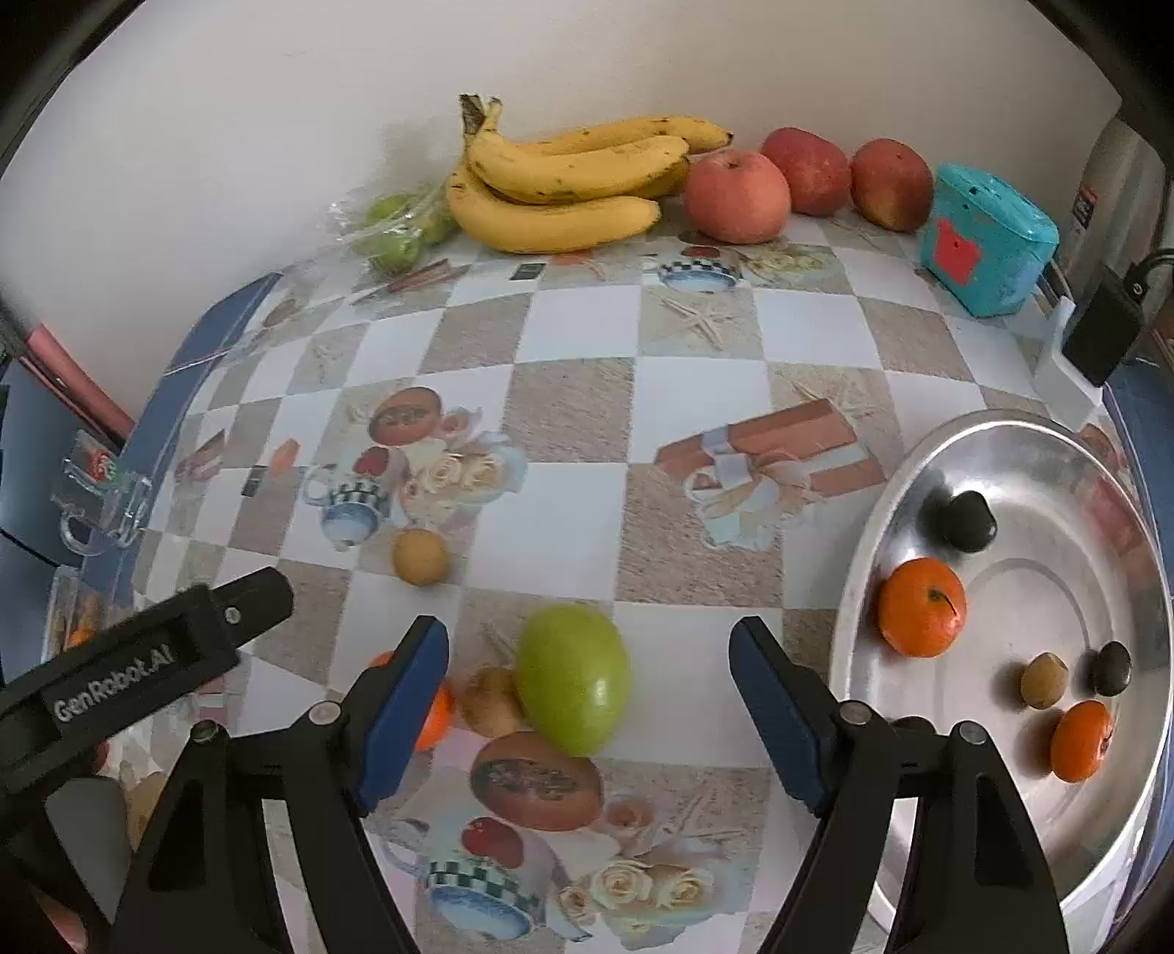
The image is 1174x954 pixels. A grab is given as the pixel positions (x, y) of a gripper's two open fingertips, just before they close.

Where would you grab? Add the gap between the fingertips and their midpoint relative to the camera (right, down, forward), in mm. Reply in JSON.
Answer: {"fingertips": [[402, 608], [456, 520]], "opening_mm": 47, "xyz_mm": [-70, 27, 194]}

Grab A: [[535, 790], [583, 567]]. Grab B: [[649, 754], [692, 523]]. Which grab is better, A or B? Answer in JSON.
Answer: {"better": "A", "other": "slips"}

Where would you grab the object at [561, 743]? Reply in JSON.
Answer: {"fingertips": [[531, 771], [572, 585]]}

